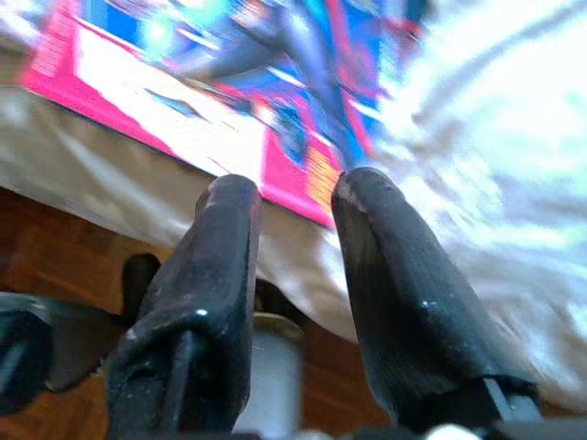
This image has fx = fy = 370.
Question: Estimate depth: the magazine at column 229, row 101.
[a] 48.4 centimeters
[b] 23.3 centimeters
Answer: b

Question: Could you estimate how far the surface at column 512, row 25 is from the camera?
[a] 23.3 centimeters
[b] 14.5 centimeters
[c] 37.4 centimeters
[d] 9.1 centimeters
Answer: a

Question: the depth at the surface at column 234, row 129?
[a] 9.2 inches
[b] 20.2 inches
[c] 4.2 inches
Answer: a

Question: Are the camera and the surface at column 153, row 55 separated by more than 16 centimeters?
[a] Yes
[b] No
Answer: a

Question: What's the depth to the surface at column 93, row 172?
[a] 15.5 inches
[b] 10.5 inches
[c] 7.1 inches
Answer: b

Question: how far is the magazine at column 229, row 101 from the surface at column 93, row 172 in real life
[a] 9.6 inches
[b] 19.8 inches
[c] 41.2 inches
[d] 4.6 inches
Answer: d

